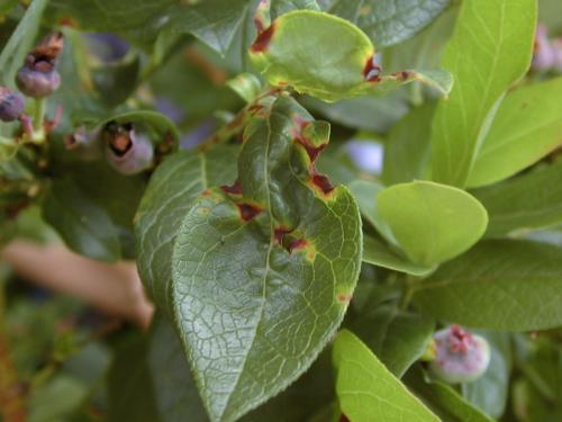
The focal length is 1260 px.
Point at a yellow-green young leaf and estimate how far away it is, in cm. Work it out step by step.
Pixel: (328, 57)
Edge pixels: (254, 42), (450, 87)
Size in pixels = √((450 - 254)² + (87 - 42)²) = 201 px
Physical size ≈ 3.3 cm
Depth = focal length × physical size / size in pixels = 1260 × 3.3 / 201 = 20.7 cm
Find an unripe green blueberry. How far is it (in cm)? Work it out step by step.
Pixel: (460, 355)
Edge pixels: (435, 348), (488, 364)
Size in pixels = √((488 - 435)² + (364 - 348)²) = 55 px
Physical size ≈ 1.1 cm
Depth = focal length × physical size / size in pixels = 1260 × 1.1 / 55 = 25.2 cm
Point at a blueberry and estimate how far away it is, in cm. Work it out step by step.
Pixel: (41, 68)
Edge pixels: (29, 96), (56, 33)
Size in pixels = √((56 - 29)² + (96 - 33)²) = 69 px
Physical size ≈ 1.2 cm
Depth = focal length × physical size / size in pixels = 1260 × 1.2 / 69 = 21.9 cm
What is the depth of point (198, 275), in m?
0.208
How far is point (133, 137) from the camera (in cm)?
23.5
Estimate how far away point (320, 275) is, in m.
0.208
